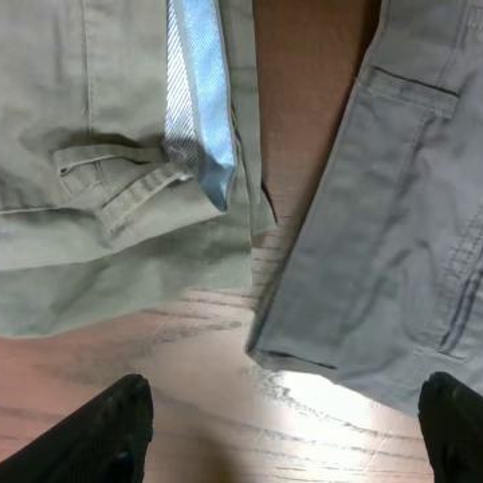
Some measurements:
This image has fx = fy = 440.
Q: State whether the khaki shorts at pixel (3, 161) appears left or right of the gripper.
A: left
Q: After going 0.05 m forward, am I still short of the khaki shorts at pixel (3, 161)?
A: yes
